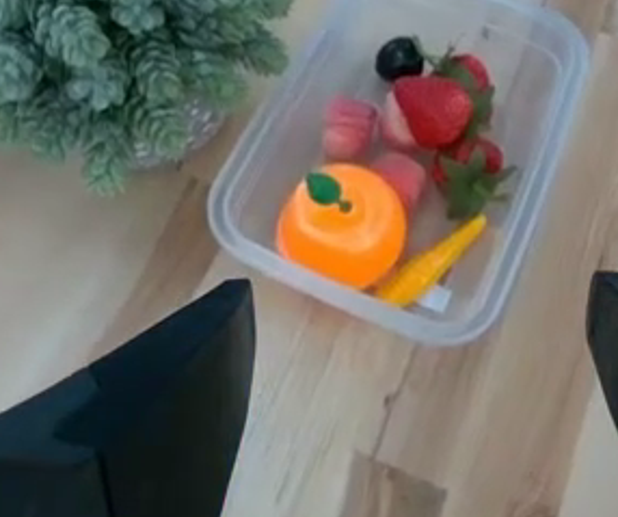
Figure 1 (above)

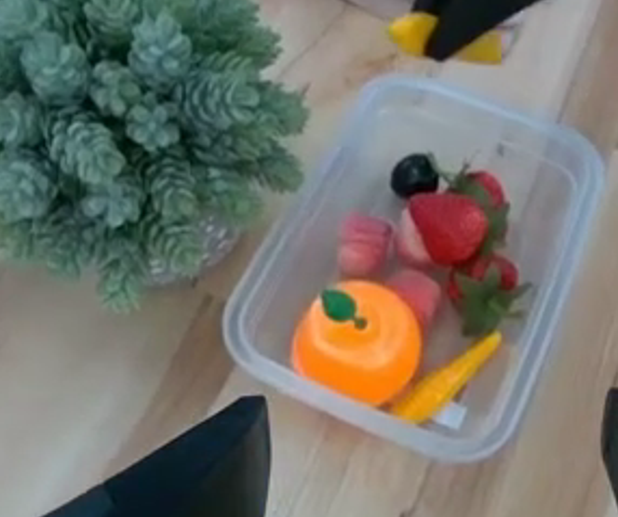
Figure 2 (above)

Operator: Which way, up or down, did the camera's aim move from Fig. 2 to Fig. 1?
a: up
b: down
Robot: b
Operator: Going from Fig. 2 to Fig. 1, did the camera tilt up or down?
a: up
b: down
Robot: b
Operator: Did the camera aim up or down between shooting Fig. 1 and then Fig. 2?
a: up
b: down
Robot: a
